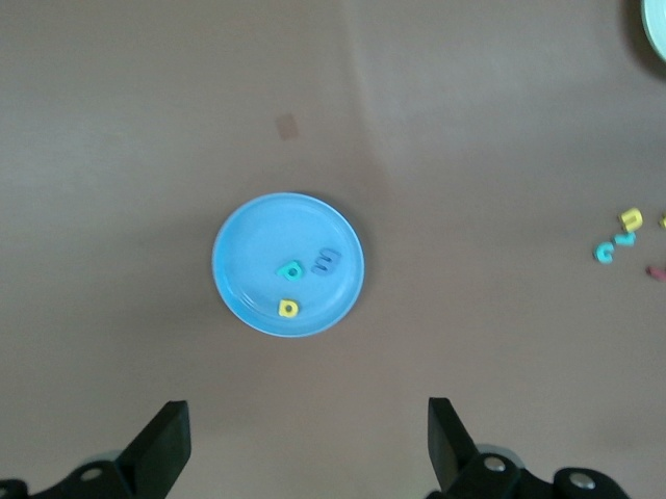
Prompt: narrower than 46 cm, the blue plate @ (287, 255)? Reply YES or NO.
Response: YES

